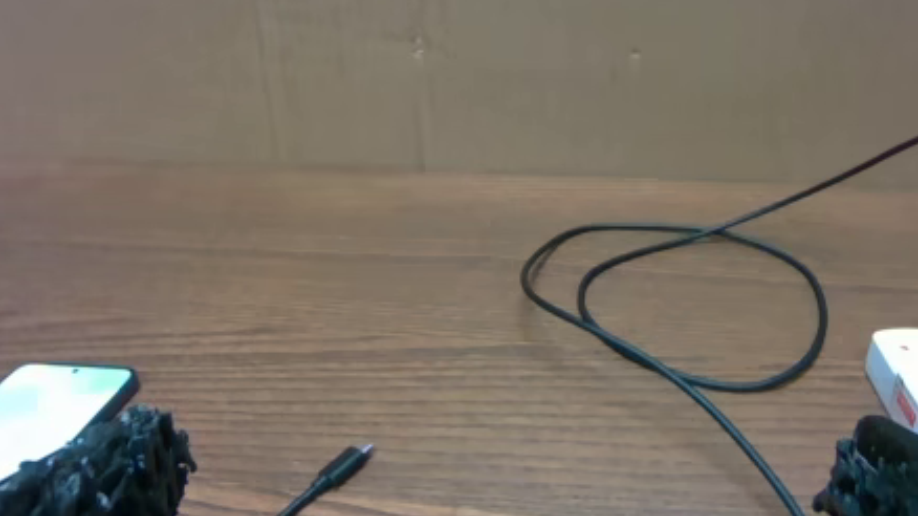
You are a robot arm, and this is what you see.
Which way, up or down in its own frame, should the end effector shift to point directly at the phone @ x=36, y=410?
In the gripper's own frame, pointing straight at the phone @ x=36, y=410 requires the gripper to move down.
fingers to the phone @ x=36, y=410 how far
From the end effector fingertips to the phone @ x=36, y=410 it is 38.5cm.
